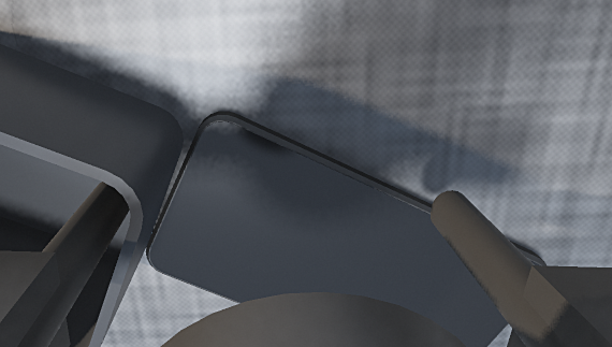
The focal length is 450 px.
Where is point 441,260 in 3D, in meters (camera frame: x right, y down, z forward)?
(0.054, 0.035, 0.188)

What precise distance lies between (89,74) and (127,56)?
0.052 feet

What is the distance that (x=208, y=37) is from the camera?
154 millimetres

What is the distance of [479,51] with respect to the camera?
0.164 metres

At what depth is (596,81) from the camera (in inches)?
6.74

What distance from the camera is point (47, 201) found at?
171mm

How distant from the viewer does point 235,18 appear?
152 millimetres

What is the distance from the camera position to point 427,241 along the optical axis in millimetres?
184

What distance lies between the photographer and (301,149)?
0.166m

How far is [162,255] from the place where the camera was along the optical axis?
0.178 meters

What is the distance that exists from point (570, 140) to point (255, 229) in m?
0.123

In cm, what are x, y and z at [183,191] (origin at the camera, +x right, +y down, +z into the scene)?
(-4.7, 0.7, 16.7)

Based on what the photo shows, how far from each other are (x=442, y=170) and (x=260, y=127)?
73 mm

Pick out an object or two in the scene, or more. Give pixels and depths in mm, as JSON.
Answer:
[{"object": "phone", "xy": [309, 231], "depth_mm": 178}]
